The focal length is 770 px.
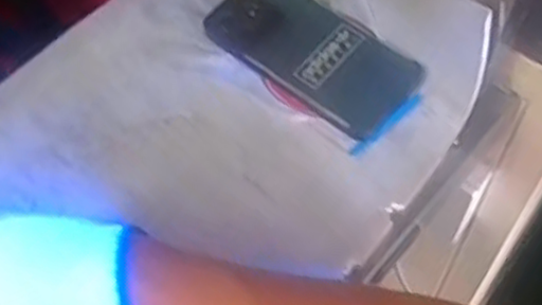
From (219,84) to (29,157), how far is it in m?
0.148

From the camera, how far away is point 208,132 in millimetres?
575

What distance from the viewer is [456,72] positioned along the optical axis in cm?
57.0

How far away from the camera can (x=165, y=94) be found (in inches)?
23.16

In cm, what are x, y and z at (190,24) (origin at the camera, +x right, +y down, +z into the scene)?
(-6.5, -10.2, 62.3)

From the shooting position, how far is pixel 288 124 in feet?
1.892

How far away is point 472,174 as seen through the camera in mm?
710

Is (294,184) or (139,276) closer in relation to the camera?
(139,276)

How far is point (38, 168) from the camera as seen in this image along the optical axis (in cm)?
54.8

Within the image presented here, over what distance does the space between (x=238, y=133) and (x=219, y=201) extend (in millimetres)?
57

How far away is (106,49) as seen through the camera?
0.613 metres

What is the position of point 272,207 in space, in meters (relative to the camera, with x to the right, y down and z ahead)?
(0.001, 0.038, 0.545)

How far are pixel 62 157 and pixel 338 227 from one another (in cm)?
20.1

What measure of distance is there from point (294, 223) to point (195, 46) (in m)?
0.171

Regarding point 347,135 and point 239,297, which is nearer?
point 239,297

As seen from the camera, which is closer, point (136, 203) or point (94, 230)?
point (94, 230)

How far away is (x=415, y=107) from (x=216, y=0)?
187 mm

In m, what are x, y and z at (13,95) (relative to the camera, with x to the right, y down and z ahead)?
(-0.191, -0.042, 0.583)

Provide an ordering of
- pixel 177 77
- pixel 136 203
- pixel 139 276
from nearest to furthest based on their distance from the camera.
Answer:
1. pixel 139 276
2. pixel 136 203
3. pixel 177 77

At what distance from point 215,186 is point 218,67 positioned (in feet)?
0.333

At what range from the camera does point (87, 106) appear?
1.911 ft

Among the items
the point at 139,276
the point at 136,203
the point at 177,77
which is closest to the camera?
the point at 139,276

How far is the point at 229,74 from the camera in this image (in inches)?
23.50
